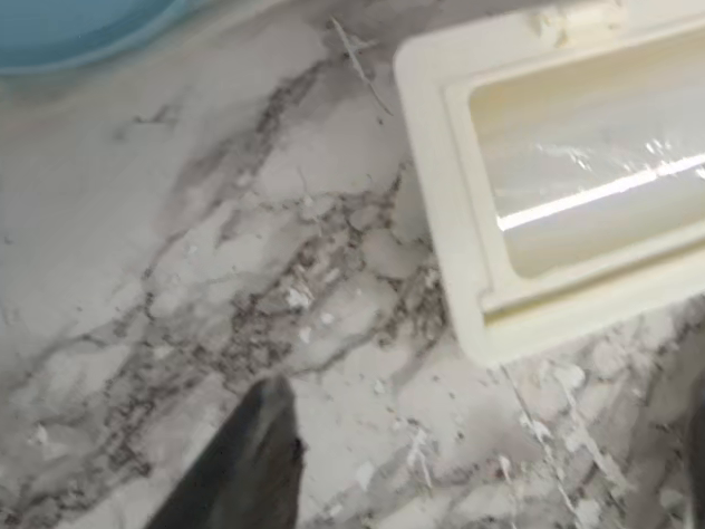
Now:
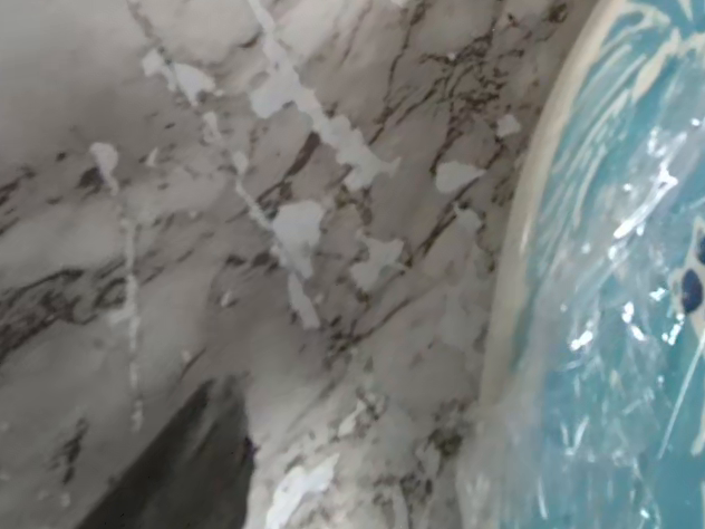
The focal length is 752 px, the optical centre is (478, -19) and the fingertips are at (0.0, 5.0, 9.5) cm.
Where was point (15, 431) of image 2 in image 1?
out of view
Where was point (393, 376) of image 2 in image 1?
out of view
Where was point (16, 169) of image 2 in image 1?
[471, 464]
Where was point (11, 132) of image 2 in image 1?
[470, 447]
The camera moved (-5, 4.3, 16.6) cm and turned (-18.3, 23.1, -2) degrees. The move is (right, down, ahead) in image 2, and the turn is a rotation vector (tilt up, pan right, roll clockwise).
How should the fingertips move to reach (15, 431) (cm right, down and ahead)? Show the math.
Match in image 1: out of view, so can't triangulate
Depth by eye ~ 10.6 cm
Right of the camera ~ -6.6 cm
Down from the camera ~ 5.9 cm
Offset = (right, down, depth) - fingertips = (-6.6, 5.9, 10.6) - (0.0, 5.0, 9.5) = (-6.6, 0.9, 1.1) cm
Between the fingers? no
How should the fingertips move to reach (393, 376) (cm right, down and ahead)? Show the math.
Match in image 1: out of view, so can't triangulate
Depth by eye ~ 13.1 cm
Right of the camera ~ -1.5 cm
Down from the camera ~ 6.4 cm
Offset = (right, down, depth) - fingertips = (-1.5, 6.4, 13.1) - (0.0, 5.0, 9.5) = (-1.5, 1.4, 3.6) cm
Between the fingers? no
